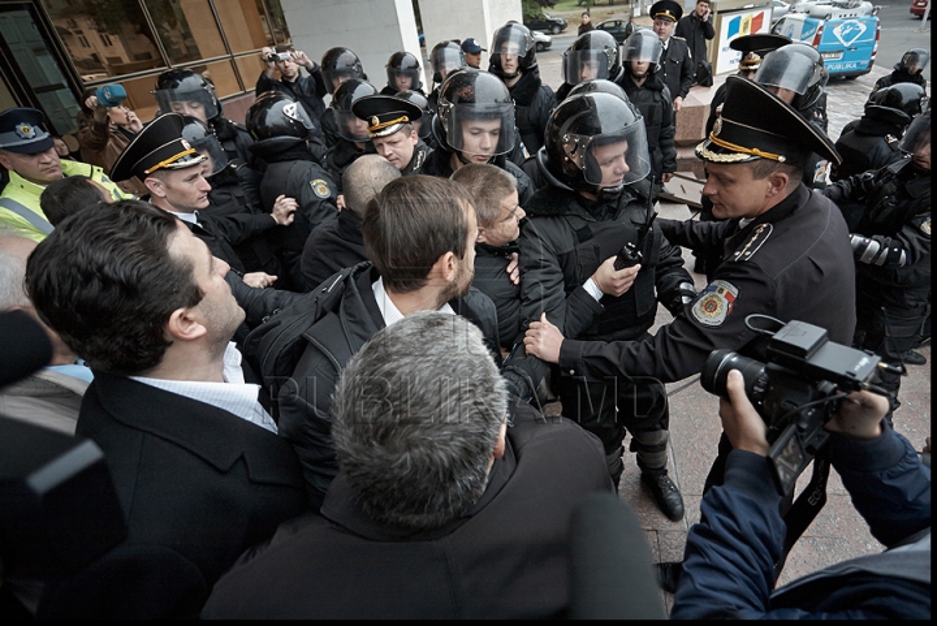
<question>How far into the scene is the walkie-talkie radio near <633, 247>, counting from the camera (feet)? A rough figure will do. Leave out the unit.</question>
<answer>4</answer>
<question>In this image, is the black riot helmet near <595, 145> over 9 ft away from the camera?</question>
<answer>no</answer>
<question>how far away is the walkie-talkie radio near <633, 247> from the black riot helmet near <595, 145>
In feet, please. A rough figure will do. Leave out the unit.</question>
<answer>1</answer>
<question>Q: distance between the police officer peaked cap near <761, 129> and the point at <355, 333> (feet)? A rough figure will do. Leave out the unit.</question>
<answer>3</answer>
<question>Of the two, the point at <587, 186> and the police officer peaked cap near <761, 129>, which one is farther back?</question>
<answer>point at <587, 186></answer>
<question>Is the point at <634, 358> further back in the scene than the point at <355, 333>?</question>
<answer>yes</answer>
